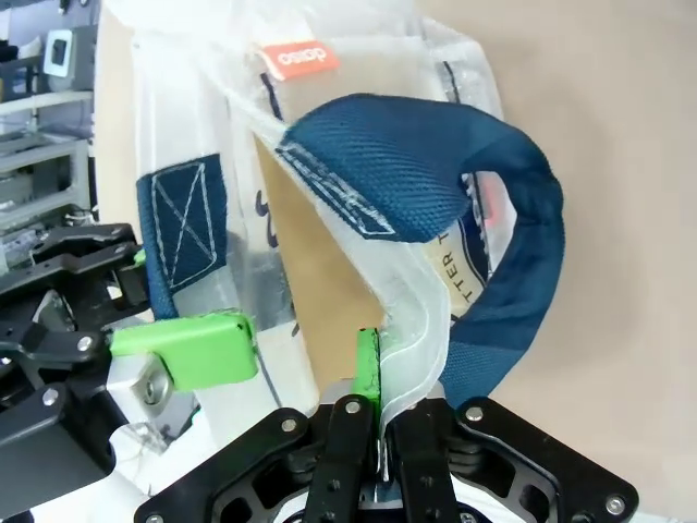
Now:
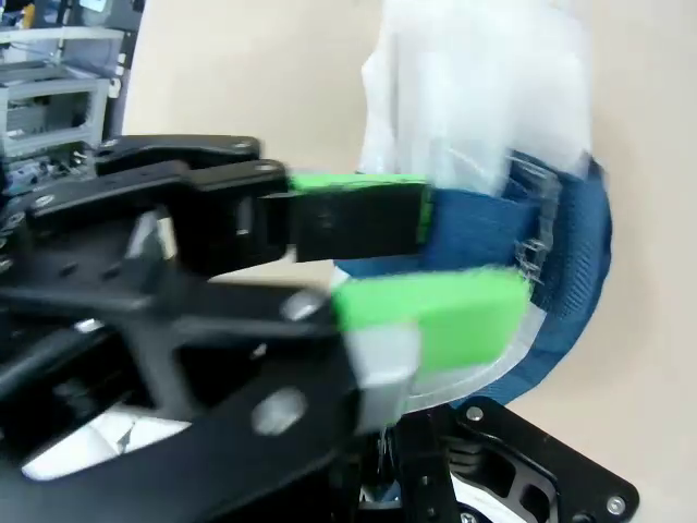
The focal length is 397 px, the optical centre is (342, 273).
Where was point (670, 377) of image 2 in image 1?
[640, 338]
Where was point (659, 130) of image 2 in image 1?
[578, 100]
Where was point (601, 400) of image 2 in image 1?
[575, 372]
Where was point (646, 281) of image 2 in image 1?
[593, 250]
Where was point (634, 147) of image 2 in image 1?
[555, 123]
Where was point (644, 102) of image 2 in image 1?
[558, 77]
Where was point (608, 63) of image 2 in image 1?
[515, 48]
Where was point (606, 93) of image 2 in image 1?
[518, 77]
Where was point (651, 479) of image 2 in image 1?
[647, 442]
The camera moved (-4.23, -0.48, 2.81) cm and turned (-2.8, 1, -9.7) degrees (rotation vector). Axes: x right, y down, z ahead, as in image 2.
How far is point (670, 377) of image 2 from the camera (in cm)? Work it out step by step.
Same point in image 1: (640, 338)
Lens distortion: too large to triangulate
Depth ~ 24.4 cm
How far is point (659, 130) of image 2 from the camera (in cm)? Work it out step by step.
Same point in image 1: (578, 100)
Lens distortion: too large to triangulate
Depth ~ 21.9 cm
